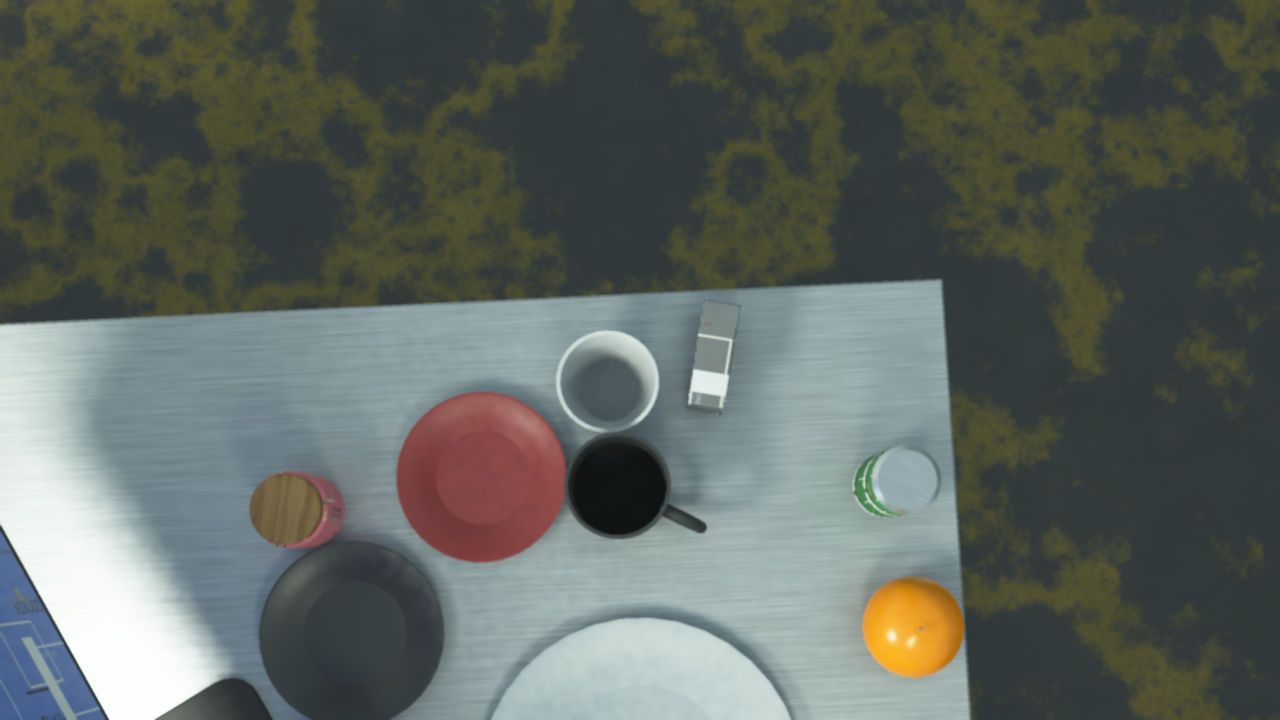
Is the spot at (68, 709) less than 9.4 ft away from where the picture was taken?
Yes
Is the mug near (621, 487) less than 3.5 ft away from where the picture was taken?
No
Is the cup near (607, 381) less than 11 ft away from where the picture was taken?
Yes
Is the plate near (481, 477) less than 12 ft away from where the picture was taken?
Yes
Is the box near (713, 357) less than 10 ft away from where the picture was taken?
Yes
Is the spot at (904, 623) less than 8 ft away from where the picture was taken?
Yes
Depth reading at the spot at (394, 699)?
Around 4.7 ft
What is the true 3D distance from the cup near (607, 381) to the mug near (621, 487)?
Around 0.3 ft
